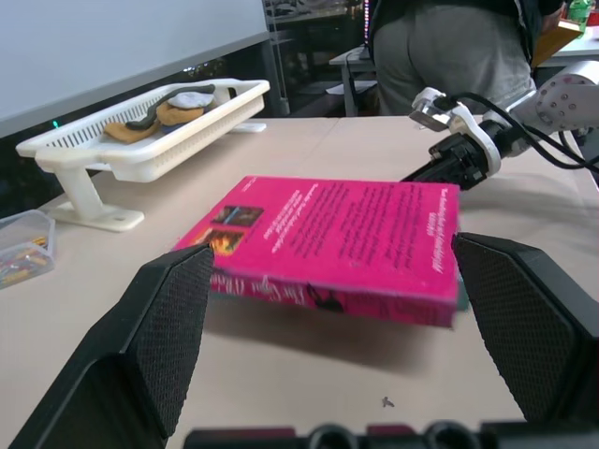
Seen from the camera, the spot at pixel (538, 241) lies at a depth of 35.6 centimetres.
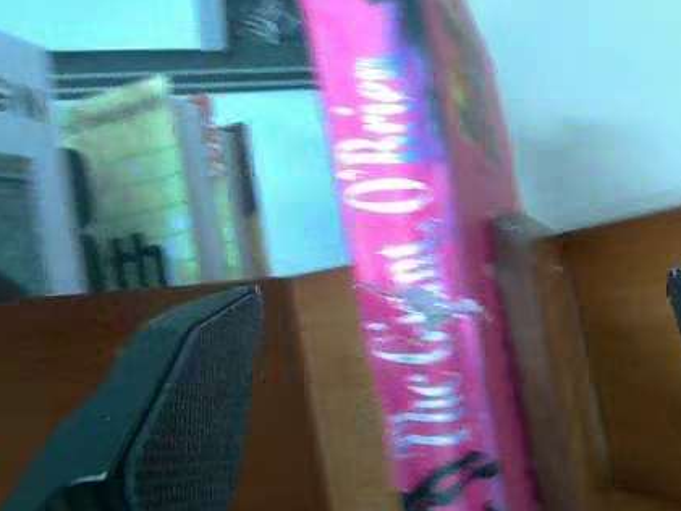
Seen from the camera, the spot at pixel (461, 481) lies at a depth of 13.5 centimetres.
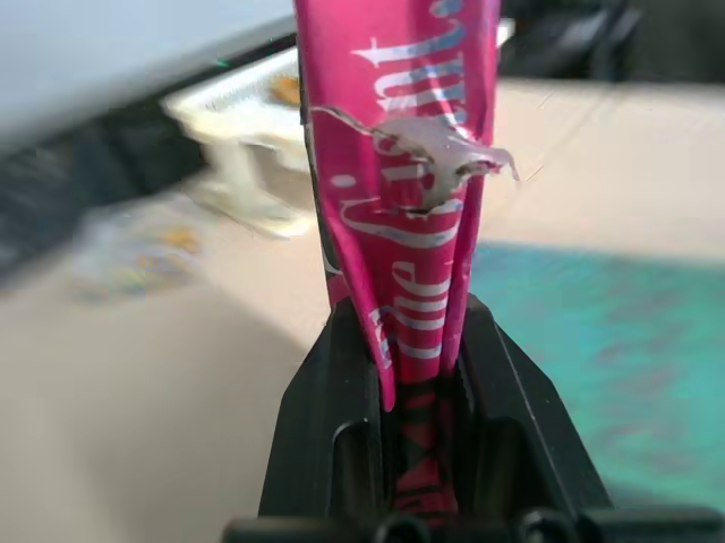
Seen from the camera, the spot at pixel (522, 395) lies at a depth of 6.0 centimetres.
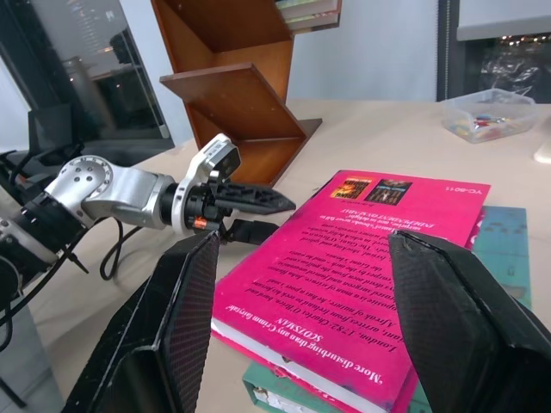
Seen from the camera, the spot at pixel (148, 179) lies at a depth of 36.9 centimetres.
